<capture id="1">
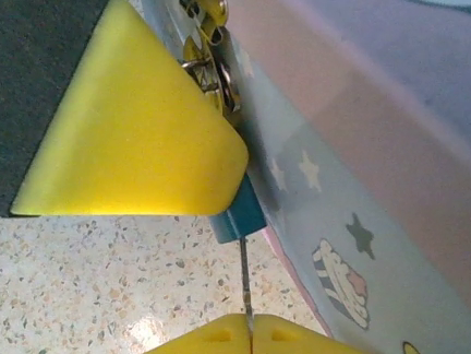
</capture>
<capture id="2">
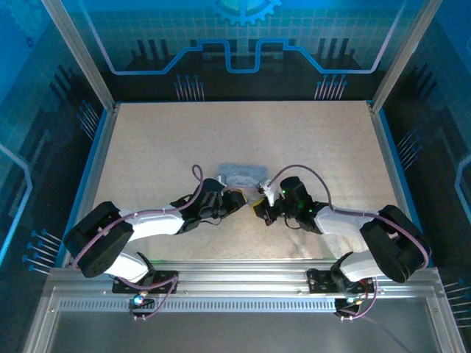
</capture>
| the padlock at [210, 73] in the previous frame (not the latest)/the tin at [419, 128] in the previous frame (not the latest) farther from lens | The padlock. |
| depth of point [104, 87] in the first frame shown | 0.062 metres. |
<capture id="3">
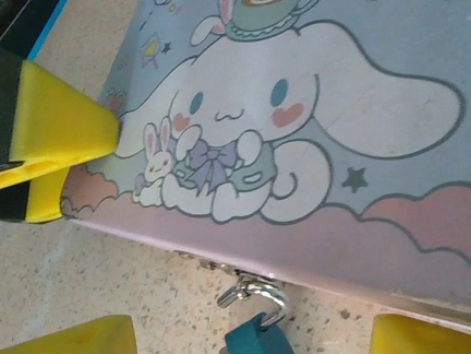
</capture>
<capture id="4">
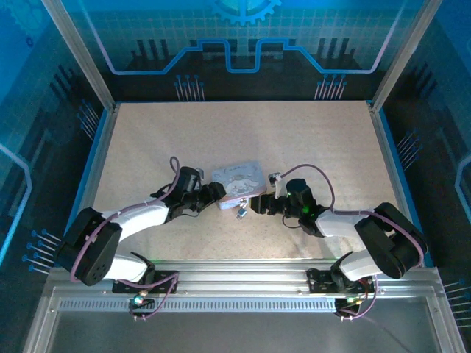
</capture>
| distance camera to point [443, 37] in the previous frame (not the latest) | 0.086 metres. |
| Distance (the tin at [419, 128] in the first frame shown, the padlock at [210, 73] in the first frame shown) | 0.054 metres. |
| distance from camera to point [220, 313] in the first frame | 0.162 metres. |
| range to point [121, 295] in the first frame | 0.182 metres. |
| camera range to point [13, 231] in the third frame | 0.396 metres. |
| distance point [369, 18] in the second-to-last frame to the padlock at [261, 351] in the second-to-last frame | 0.111 metres. |
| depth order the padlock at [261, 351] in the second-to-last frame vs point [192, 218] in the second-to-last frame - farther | The padlock at [261, 351] in the second-to-last frame. |
